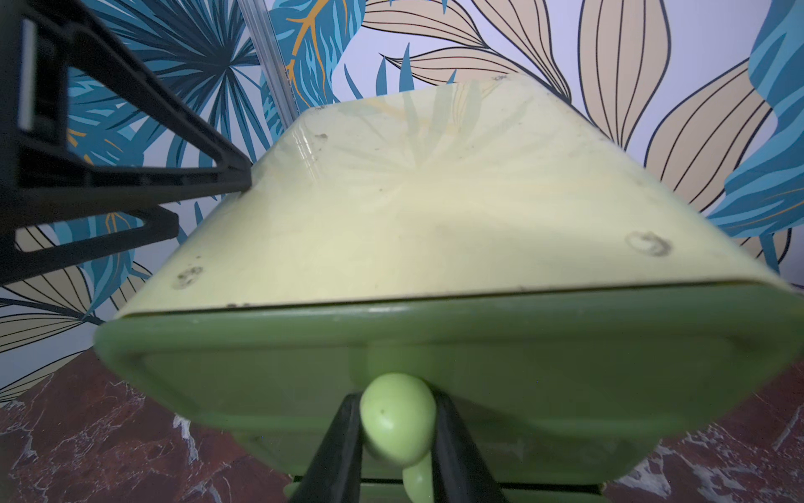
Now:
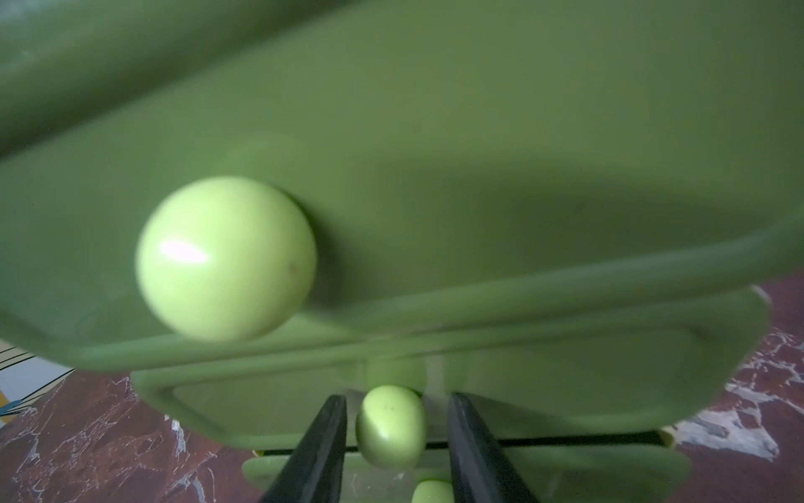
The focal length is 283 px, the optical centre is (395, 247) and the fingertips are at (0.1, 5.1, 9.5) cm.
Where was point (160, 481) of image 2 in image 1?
[175, 487]
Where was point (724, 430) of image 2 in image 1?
[638, 474]
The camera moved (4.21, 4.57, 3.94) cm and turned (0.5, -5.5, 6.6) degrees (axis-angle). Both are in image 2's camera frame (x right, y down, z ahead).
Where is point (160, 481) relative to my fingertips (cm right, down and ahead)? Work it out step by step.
Same point in image 1: (175, 487)
Lens distortion: small
With the camera's turn undone = (175, 487) rotated by (-0.5, 5.5, -6.6) degrees = (241, 497)
Shift in x = 241 - 160 = 81 px
Pixels from centre = 241 - 395 = -154 px
Depth = (focal length * move right - pixels from centre * move ahead) / shift = (283 * 4.21 - (-154) * 3.94) / 81 = (1191.43 - (-606.76)) / 81 = 1798.19 / 81 = 22.2 cm
Right of the camera ≈ -18.5 cm
Down from the camera ≈ 17.2 cm
From the fingertips = (right, down, depth) - fingertips = (-18.5, 17.2, 22.2) - (0.1, 5.1, 9.5) = (-18.6, 12.1, 12.7) cm
Between the fingers? no
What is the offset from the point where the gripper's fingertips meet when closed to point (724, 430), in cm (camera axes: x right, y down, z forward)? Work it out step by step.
Same point in image 1: (638, 474)
Lens distortion: small, but non-square pixels can throw off triangulation
Depth ≈ 15.1 cm
Right of the camera ≈ 17.6 cm
Down from the camera ≈ 9.1 cm
From the fingertips = (right, down, depth) - fingertips = (17.6, 9.1, 15.1) - (0.1, 5.1, 9.5) = (17.5, 4.0, 5.6) cm
Between the fingers? no
